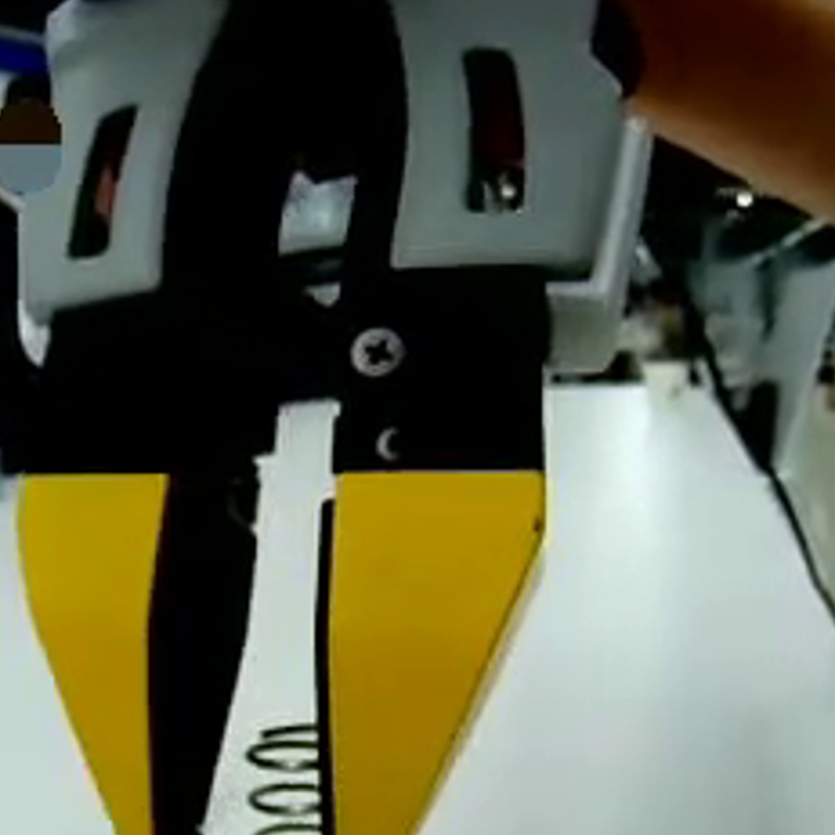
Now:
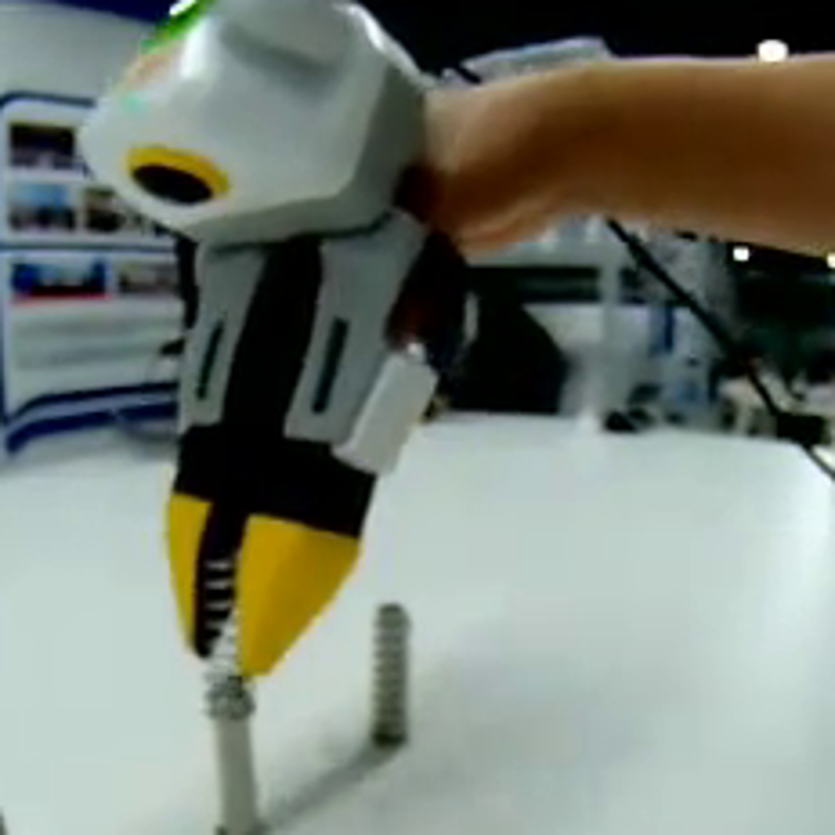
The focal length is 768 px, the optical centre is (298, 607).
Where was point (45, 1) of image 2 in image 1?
out of view
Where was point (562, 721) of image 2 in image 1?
hidden
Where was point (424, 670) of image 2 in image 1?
hidden
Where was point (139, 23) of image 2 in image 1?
out of view
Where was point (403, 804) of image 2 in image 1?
out of view
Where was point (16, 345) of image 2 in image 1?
out of view
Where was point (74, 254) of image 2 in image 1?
out of view
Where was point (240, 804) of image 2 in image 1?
out of view
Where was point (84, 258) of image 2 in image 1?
out of view
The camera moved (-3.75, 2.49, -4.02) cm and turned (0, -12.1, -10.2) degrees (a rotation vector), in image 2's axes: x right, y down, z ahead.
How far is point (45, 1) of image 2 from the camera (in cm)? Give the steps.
Same point in image 1: out of view, so can't triangulate
Estimated depth ~ 182.2 cm
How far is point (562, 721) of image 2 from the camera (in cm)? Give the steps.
Same point in image 1: hidden, so can't triangulate
Estimated depth ~ 31.8 cm
